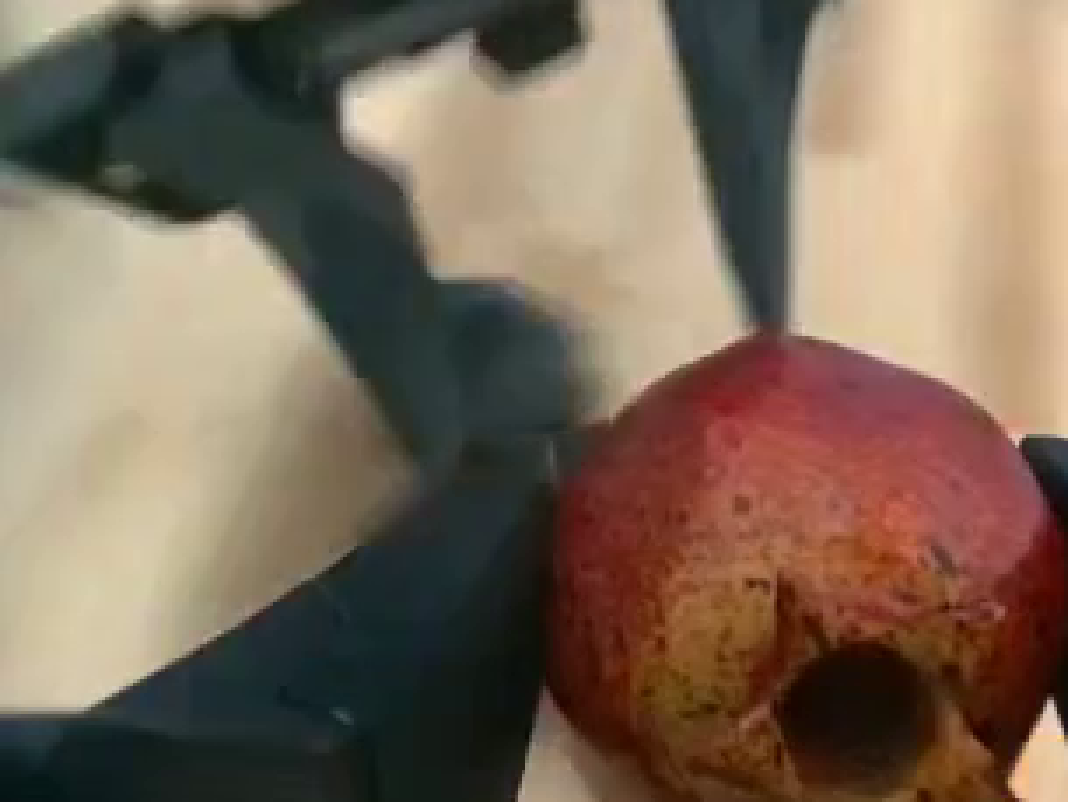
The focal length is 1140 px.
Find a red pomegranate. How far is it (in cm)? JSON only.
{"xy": [814, 593], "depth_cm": 8.2}
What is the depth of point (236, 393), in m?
0.350
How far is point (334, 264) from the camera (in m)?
0.203
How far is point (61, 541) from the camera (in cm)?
31.5
